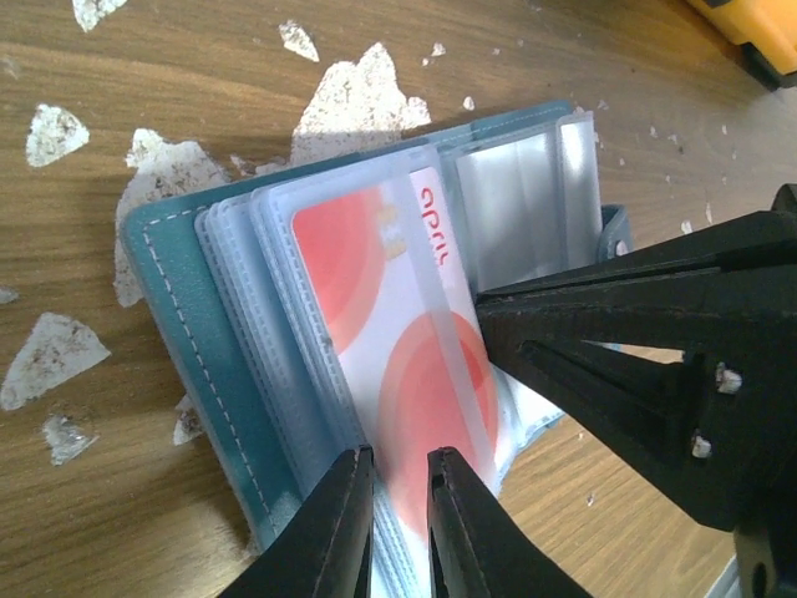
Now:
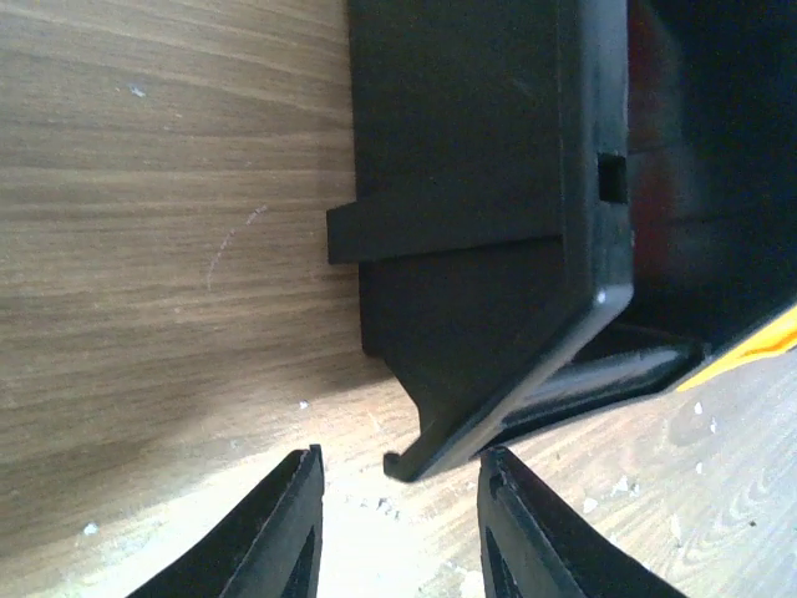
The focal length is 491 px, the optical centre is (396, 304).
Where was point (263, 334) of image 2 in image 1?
out of view
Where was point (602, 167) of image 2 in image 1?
moved
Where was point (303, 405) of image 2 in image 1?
out of view
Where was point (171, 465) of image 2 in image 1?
out of view
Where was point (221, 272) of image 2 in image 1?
out of view
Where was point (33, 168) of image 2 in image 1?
out of view
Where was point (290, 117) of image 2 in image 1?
out of view
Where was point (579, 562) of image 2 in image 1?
on the gripper
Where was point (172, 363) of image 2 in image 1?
out of view
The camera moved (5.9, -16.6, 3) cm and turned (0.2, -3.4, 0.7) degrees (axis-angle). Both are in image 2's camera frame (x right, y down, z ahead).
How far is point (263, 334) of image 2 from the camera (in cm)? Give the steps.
Same point in image 1: out of view, so can't triangulate
Depth by eye ≈ 11.8 cm
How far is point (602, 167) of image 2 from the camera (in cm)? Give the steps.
Same point in image 1: it moved, so can't triangulate
Depth by eye ≈ 7.1 cm
